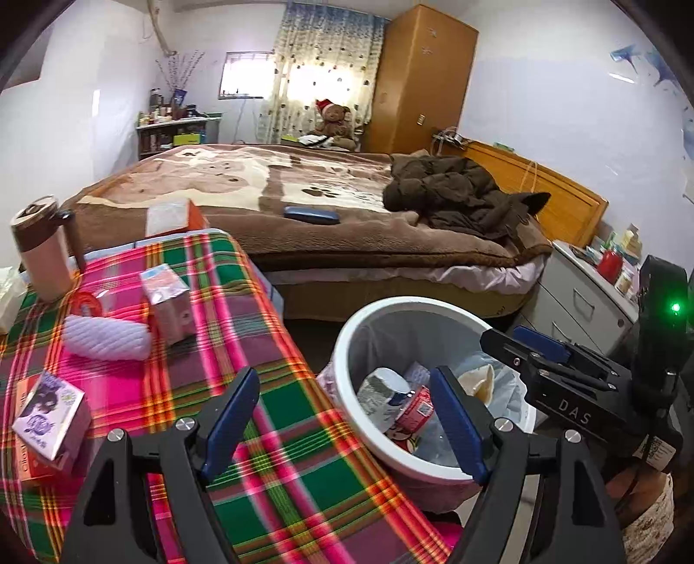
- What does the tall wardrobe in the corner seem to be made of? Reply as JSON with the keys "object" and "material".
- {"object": "wardrobe", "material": "wood"}
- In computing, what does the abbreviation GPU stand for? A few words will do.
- Graphics processing unit
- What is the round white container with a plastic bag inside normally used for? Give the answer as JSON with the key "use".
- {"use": "holding trash"}
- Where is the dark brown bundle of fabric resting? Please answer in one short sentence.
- It is lying on the bed, near the headboard.
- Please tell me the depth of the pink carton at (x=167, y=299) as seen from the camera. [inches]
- Approximately 7.5 inches.
